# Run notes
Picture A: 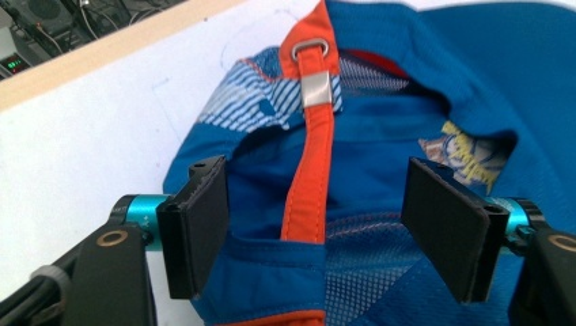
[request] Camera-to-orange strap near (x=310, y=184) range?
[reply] 9.7 centimeters
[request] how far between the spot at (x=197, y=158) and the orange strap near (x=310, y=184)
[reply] 6.3 centimeters
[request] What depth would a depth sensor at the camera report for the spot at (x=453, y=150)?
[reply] 16.2 centimeters
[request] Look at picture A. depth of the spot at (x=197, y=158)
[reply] 13.6 centimeters
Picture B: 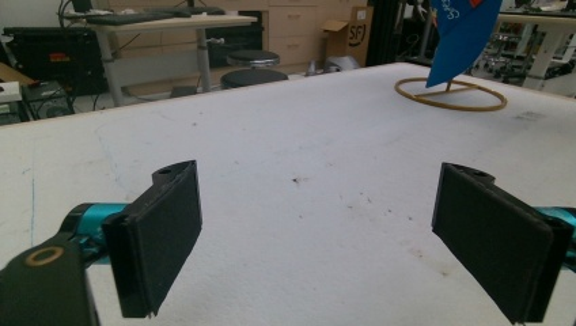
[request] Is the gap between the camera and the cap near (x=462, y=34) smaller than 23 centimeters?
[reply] No
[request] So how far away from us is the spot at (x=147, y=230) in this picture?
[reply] 6.7 centimeters
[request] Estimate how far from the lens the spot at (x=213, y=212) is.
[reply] 20.3 centimeters
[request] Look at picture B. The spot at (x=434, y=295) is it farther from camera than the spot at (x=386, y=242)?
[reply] No
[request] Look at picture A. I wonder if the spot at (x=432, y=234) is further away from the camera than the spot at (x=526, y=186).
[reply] No
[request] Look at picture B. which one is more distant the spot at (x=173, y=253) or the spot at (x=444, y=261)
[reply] The spot at (x=444, y=261)
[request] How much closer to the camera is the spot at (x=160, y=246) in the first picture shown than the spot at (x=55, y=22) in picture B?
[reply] 214.0 centimeters
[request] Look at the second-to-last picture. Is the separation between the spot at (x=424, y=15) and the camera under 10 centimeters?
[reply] No
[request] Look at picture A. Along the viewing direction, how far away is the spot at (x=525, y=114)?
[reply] 16.2 centimeters
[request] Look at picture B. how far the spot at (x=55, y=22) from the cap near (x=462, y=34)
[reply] 286.1 centimeters
